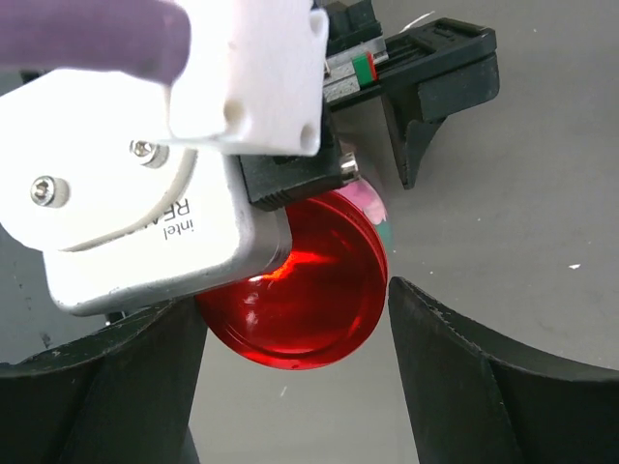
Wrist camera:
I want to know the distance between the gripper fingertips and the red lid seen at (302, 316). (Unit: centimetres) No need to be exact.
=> 2 centimetres.
